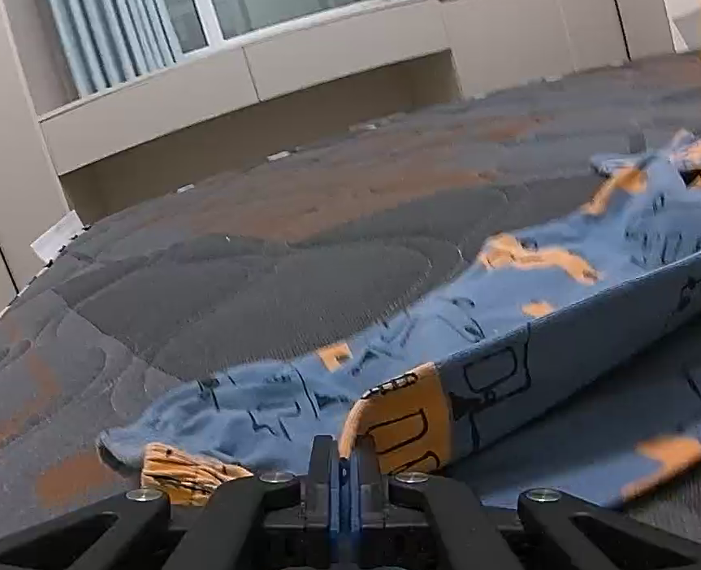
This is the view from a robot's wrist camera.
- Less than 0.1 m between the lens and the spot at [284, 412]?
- no
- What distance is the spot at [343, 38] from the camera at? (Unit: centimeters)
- around 181.7 cm
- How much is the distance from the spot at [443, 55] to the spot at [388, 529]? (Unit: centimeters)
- around 205.7 cm
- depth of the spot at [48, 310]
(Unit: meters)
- around 0.626 m
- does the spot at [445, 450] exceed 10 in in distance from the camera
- no
